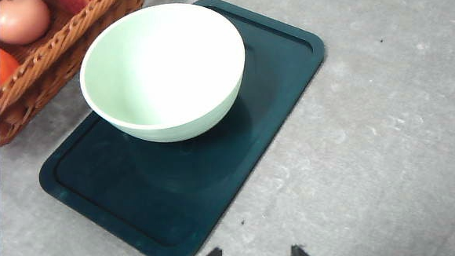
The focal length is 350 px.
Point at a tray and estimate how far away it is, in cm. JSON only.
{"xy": [160, 195], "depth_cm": 29.9}
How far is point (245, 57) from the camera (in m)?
0.365
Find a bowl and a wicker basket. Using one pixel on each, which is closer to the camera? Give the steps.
Bowl: at (160, 74), depth ≈ 34.0 cm
Wicker basket: at (50, 60), depth ≈ 30.3 cm
Comparison: 30.3 < 34.0
Closer: wicker basket
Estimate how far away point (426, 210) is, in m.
0.286
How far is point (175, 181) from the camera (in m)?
0.305
